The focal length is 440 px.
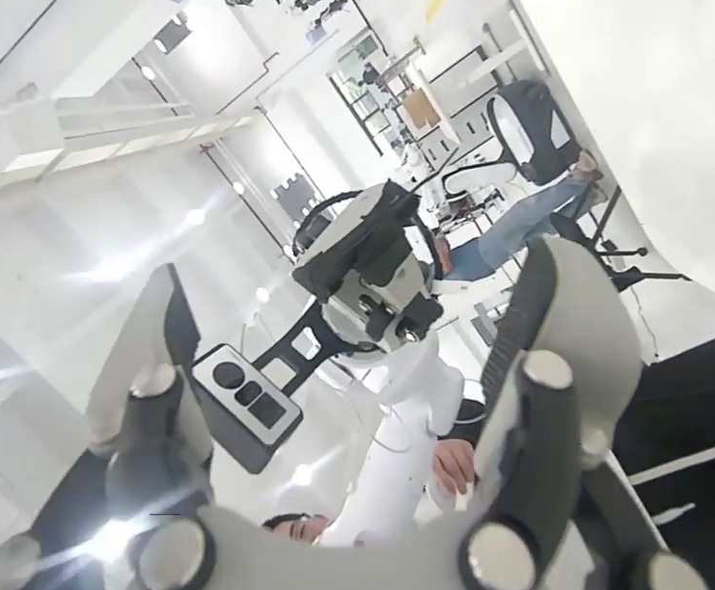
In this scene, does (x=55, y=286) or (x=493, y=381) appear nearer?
(x=493, y=381)

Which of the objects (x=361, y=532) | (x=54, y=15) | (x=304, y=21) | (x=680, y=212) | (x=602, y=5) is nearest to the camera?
(x=602, y=5)

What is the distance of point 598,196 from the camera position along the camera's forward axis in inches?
111.41

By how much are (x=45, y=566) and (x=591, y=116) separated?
1.864 ft

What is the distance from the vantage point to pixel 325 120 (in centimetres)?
678.6

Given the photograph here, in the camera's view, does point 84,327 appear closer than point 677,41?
No

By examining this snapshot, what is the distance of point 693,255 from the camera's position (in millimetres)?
460

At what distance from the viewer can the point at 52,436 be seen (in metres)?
4.57

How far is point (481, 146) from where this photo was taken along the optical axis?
3300mm

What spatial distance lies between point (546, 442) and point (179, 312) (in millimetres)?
86

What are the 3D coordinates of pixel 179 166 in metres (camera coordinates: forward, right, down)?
(6.833, -2.968, -2.169)

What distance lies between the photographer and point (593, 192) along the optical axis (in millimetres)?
2822

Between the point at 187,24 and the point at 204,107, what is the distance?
1.28 m

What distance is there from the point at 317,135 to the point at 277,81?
43.24 inches

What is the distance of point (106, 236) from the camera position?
571.0 centimetres

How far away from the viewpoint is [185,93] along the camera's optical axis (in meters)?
6.93

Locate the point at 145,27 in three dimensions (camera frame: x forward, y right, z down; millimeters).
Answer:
(4719, -2546, -3212)

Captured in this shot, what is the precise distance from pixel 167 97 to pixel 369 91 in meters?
3.44

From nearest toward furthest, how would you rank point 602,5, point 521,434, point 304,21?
point 521,434 < point 602,5 < point 304,21

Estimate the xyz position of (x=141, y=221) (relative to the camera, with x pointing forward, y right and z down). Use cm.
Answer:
(610.4, -319.8, -111.3)

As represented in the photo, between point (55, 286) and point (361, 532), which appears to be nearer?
point (361, 532)

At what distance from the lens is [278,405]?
0.24m

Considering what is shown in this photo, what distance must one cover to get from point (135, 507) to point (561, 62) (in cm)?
55.6
